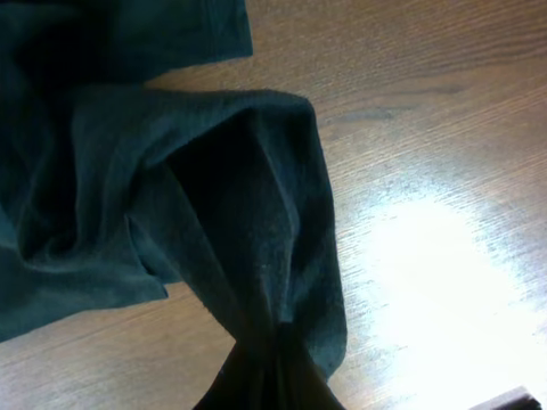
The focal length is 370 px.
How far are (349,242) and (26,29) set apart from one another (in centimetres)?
25.2

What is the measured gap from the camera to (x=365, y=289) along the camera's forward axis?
0.300 metres

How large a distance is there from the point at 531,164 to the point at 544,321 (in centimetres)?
15.4

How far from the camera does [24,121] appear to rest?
0.220 meters

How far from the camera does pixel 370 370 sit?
324mm

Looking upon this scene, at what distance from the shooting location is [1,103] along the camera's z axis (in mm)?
216

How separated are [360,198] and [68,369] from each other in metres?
0.257

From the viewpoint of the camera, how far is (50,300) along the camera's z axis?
25.4 cm

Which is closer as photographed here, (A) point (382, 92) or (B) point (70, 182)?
(B) point (70, 182)

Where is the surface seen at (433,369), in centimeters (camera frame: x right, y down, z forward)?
(14.5, 14.9, 33.5)

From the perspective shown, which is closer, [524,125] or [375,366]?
[524,125]

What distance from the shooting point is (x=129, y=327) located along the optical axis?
10.92 inches

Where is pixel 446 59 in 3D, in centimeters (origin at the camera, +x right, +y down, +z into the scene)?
(12.1, -10.2, 25.9)

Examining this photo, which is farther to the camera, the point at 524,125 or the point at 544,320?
the point at 544,320

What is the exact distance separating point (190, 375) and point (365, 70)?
0.267 meters

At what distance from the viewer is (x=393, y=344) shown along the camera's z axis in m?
0.320

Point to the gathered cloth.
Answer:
(247, 205)

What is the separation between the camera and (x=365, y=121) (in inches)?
10.30
